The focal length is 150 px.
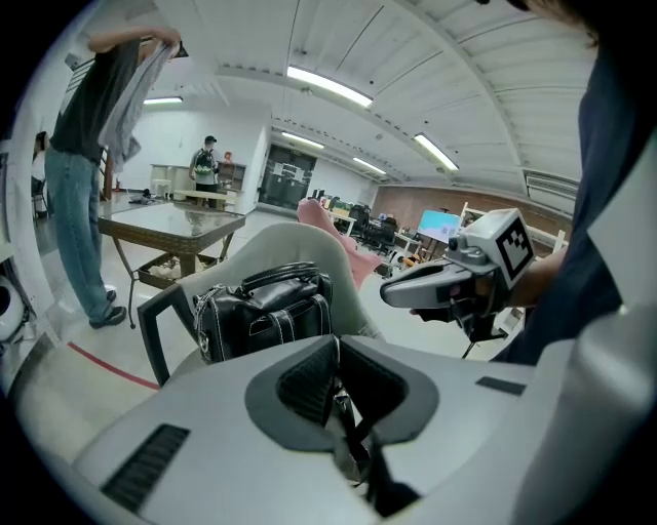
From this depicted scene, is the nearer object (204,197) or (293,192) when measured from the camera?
(204,197)

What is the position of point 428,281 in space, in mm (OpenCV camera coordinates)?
(107, 22, 153)

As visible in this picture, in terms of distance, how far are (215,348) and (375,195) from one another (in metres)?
6.886

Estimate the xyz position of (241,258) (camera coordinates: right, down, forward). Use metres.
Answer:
(-0.247, -0.008, 0.397)

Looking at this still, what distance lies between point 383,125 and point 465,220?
2781 millimetres

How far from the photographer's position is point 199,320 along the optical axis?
0.151 meters

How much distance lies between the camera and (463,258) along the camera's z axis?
0.162m

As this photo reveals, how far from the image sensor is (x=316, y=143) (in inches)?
150.65

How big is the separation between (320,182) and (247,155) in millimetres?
2963

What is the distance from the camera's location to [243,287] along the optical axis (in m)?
0.182

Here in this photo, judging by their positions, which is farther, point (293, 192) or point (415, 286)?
point (293, 192)

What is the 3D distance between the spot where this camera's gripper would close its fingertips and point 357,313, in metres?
0.277

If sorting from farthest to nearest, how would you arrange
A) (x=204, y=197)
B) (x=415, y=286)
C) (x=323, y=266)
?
(x=204, y=197) → (x=323, y=266) → (x=415, y=286)

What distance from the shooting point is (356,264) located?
1.183 m

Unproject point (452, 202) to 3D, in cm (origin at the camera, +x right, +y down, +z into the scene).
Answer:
(340.5, -166.4, 353.2)

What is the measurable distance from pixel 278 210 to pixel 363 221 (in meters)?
3.277

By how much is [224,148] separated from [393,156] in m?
4.479

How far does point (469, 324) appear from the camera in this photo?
0.473ft

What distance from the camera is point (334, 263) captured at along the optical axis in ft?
1.443

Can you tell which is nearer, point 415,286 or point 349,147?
point 415,286

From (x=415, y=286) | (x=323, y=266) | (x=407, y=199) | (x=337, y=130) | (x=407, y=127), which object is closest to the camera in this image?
(x=415, y=286)

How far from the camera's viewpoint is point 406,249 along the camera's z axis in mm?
4123

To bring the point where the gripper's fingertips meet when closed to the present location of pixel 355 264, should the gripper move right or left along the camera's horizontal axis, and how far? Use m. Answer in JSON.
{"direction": "right", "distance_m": 0.185}

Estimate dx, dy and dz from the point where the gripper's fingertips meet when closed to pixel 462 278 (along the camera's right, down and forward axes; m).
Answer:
(0.133, -0.035, 0.026)

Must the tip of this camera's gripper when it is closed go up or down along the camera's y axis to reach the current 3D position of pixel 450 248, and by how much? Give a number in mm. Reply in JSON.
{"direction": "up", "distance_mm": 73}

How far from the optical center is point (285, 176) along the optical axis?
5.286 m

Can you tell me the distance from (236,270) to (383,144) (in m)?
4.613
